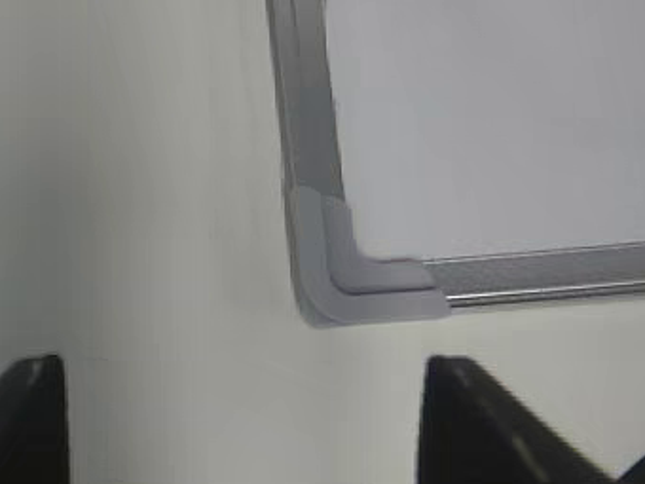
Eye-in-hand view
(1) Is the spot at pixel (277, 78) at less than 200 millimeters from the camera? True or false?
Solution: False
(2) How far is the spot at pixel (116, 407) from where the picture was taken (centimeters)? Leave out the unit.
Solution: 31.3
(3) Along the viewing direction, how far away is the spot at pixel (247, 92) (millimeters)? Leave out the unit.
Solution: 339
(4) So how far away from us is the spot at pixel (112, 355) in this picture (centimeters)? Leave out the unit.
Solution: 31.7
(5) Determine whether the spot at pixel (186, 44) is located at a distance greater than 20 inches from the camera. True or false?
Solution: False
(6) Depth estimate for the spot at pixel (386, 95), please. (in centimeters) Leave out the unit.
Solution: 34.0
